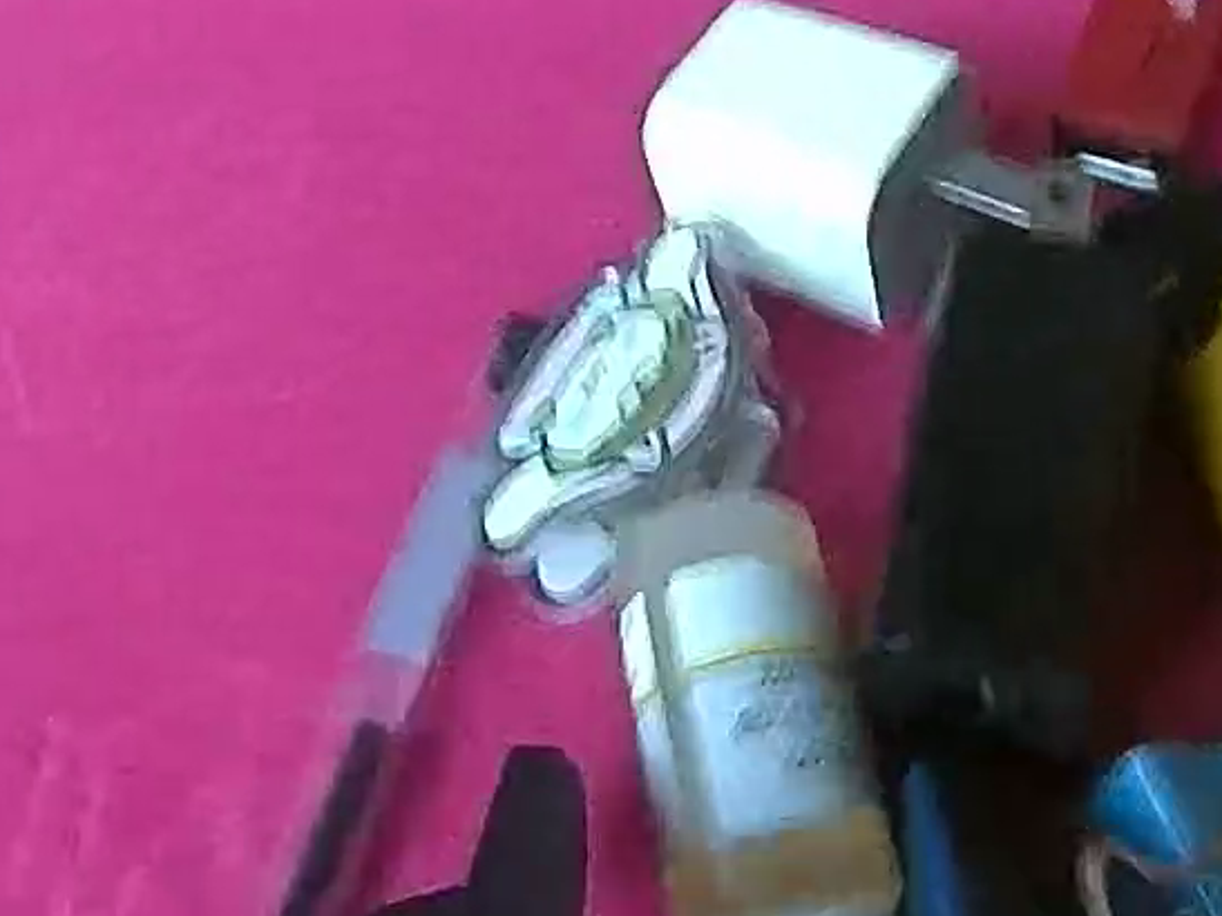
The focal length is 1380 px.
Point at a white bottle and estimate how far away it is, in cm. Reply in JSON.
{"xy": [774, 836], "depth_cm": 10.5}
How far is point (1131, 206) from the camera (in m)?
0.143
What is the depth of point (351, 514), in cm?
15.7
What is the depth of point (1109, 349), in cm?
12.6
